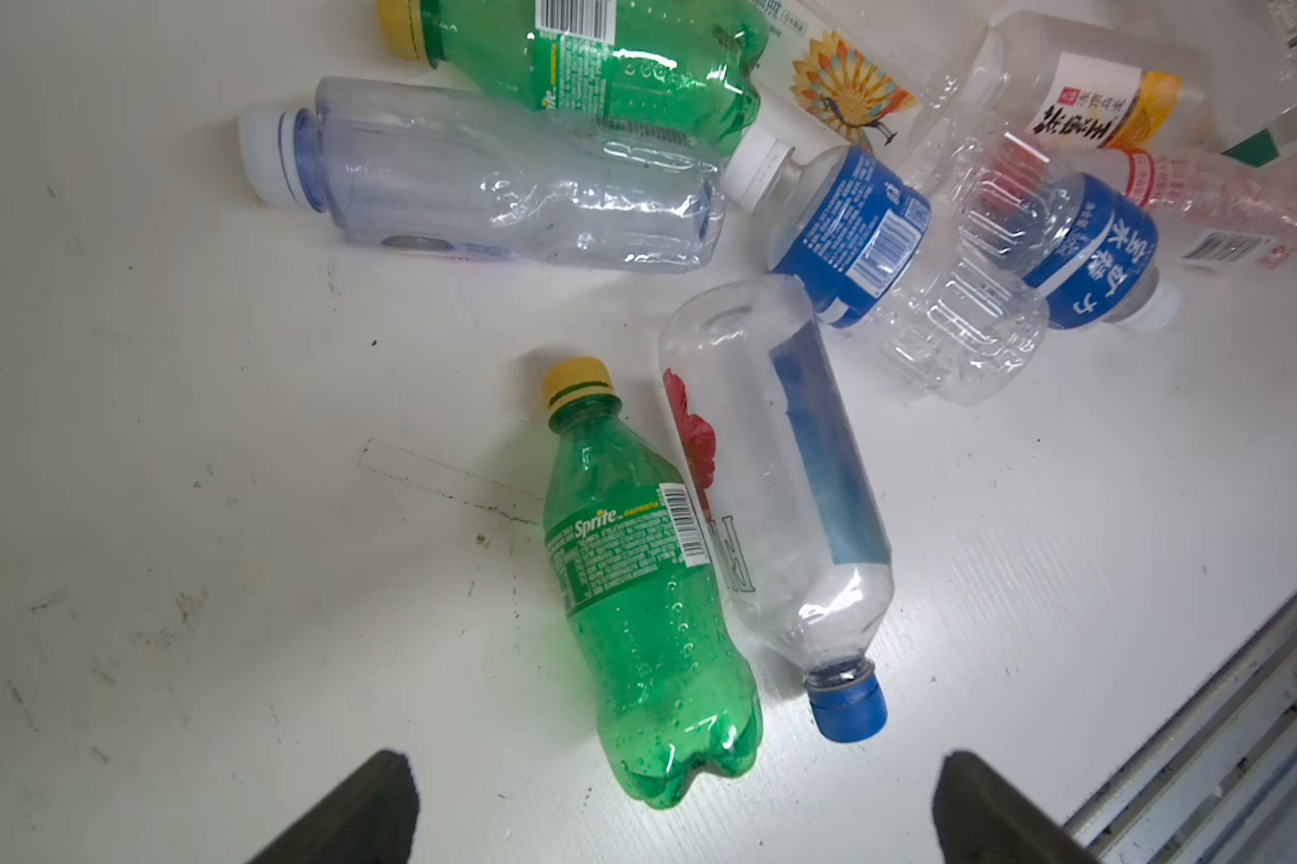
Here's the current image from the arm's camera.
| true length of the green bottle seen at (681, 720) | 15.3 centimeters |
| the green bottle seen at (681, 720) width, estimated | 5.4 centimeters |
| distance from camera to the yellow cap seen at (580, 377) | 22.3 centimeters |
